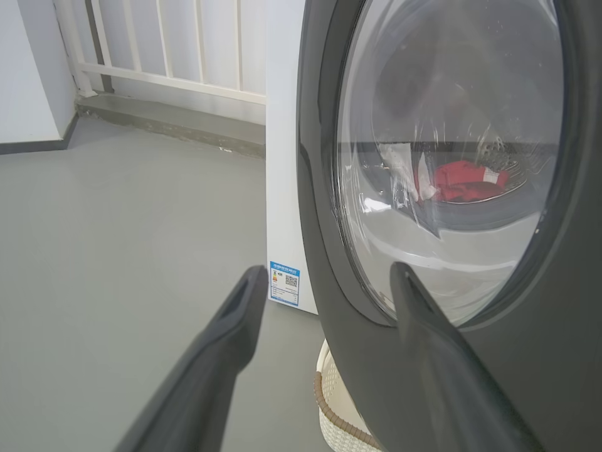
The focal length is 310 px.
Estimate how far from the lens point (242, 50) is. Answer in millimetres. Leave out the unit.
1282

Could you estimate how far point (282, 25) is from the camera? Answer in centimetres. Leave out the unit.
41.5

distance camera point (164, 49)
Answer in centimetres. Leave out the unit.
139.1

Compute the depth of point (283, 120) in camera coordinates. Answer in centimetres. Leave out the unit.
47.8

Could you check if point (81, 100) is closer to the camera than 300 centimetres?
yes

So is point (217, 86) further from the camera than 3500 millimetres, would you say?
no

